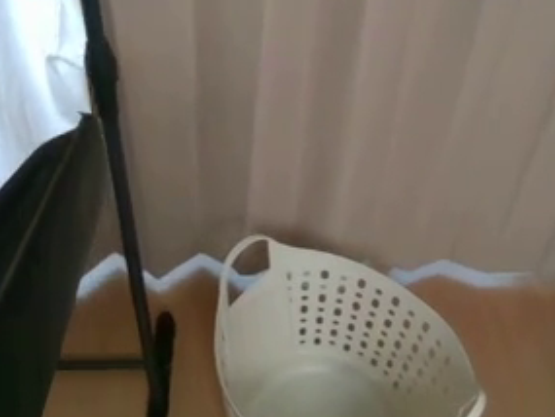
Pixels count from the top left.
how far away is the spot at pixel column 131, row 112 from the camera in this shot
A. 333 cm
B. 193 cm
C. 112 cm
Answer: C. 112 cm
Give me the range from the camera to the spot at pixel column 261, row 322.
A. 179 cm
B. 253 cm
C. 358 cm
D. 127 cm
Answer: D. 127 cm
does the spot at pixel column 228, row 182 exceed 200 cm in distance from the camera
A. Yes
B. No
Answer: B. No
How far from the camera would you say the spot at pixel column 275, row 217 is?
A. 228 cm
B. 134 cm
Answer: B. 134 cm
For this image, determine the depth of the spot at pixel column 392, row 178.
A. 126 cm
B. 90 cm
Answer: A. 126 cm
How far is the spot at pixel column 413, row 166 from me, looking through this camera?
A. 123 cm
B. 65 cm
C. 233 cm
D. 438 cm
Answer: A. 123 cm
How far does the camera sit from the spot at pixel column 404, row 125?
A. 172 cm
B. 116 cm
C. 381 cm
D. 256 cm
Answer: B. 116 cm
How far is the spot at pixel column 131, row 112 from the spot at pixel column 275, row 217?
A. 39 cm
B. 26 cm
Answer: A. 39 cm
